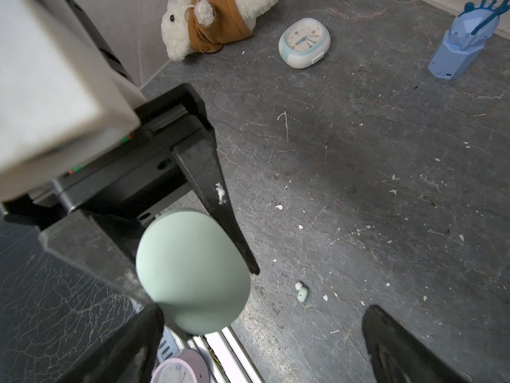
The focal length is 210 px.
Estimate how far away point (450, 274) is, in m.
0.32
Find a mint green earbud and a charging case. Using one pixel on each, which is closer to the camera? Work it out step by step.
Mint green earbud: pixel (302, 291), depth: about 34.3 cm
Charging case: pixel (193, 271), depth: about 9.7 cm
Depths: 9.7 < 34.3
Closer: charging case
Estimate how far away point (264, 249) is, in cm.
38.7
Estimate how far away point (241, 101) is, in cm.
49.1
